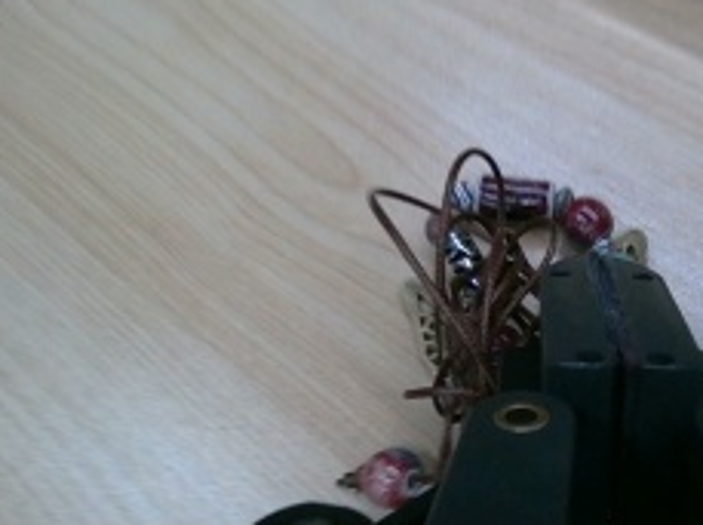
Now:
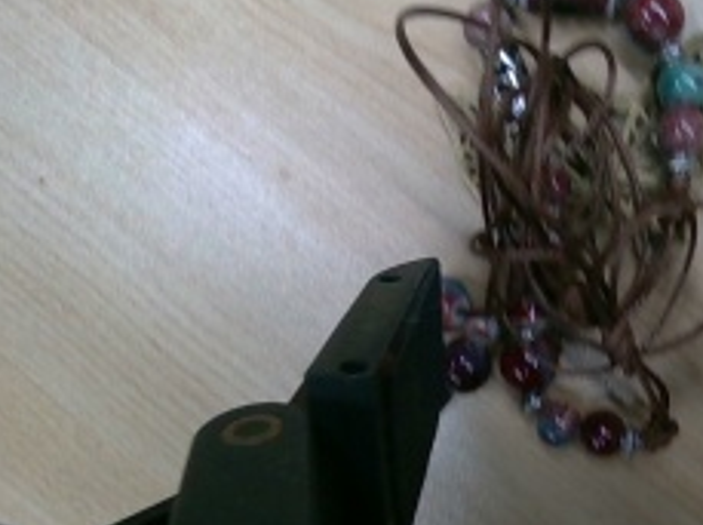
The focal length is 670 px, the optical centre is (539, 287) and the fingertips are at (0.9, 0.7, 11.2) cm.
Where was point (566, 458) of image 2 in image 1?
out of view
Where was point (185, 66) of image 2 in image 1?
[174, 269]
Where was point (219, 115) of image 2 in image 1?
[194, 309]
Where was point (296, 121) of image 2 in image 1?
[265, 311]
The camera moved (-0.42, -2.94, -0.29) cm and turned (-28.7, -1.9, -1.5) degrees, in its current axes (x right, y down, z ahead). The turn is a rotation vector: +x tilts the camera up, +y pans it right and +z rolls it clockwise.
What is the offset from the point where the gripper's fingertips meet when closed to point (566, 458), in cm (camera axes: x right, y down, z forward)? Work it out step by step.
In image 1: out of view, so can't triangulate
Estimated depth: about 12.2 cm
Right of the camera = (x - centre x) * depth / focal length = (566 - 539) * 12.2 / 670 = 0.5 cm
Down from the camera = (y - centre y) * depth / focal length = (458 - 287) * 12.2 / 670 = 3.1 cm
From the fingertips = (right, down, depth) - fingertips = (0.5, 3.1, 12.2) - (0.9, 0.7, 11.2) = (-0.4, 2.4, 1.0) cm
Would the fingertips close on that exact spot? no
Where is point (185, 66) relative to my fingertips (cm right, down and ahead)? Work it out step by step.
In image 1: (174, 269)
Lens distortion: small
Corrected for the turn = (174, 269) rotated by (28.7, 1.9, 1.5) degrees = (153, -111)
Parallax in y = -111 - 66 = -177 px
Pixels from centre = -111 - 287 = -398 px
Depth = (focal length * move down - pixels from centre * move ahead) / parallax = (670 * (-2.94) - (-398) * (-0.29)) / (-177) = (-1969.8 - 115.42) / (-177) = -2085.22 / (-177) = 11.8 cm
Right of the camera = (x - centre x) * depth / focal length = (185 - 539) * 11.8 / 670 = -6.2 cm
Down from the camera = (y - centre y) * depth / focal length = (66 - 287) * 11.8 / 670 = -3.9 cm
From the fingertips = (right, down, depth) - fingertips = (-6.2, -3.9, 11.8) - (0.9, 0.7, 11.2) = (-7.1, -4.6, 0.6) cm
Would the fingertips close on that exact spot? no
